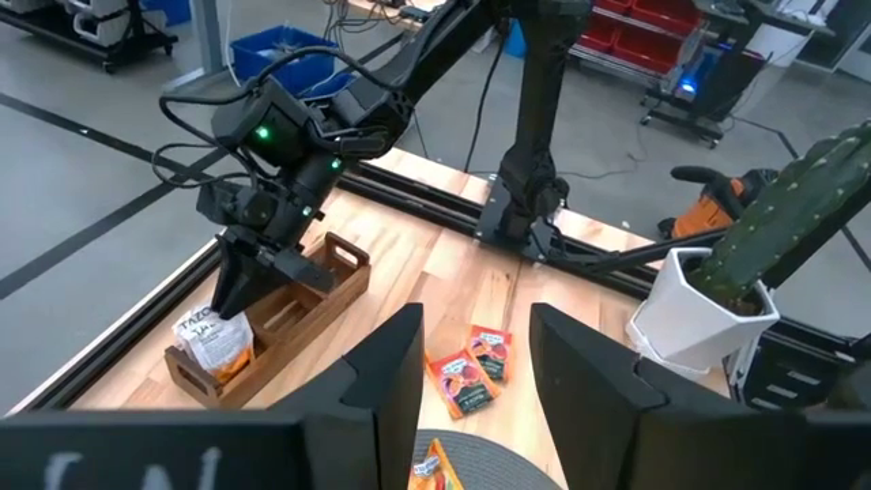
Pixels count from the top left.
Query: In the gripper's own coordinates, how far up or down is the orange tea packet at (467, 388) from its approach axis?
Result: 28.3 centimeters down
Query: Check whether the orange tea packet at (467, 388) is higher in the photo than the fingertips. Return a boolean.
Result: false
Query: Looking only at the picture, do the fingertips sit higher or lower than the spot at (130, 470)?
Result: higher
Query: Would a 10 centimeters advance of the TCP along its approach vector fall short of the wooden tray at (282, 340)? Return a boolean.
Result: true
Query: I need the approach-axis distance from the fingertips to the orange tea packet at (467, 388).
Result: 34.4 centimeters
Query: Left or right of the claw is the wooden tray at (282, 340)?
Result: left
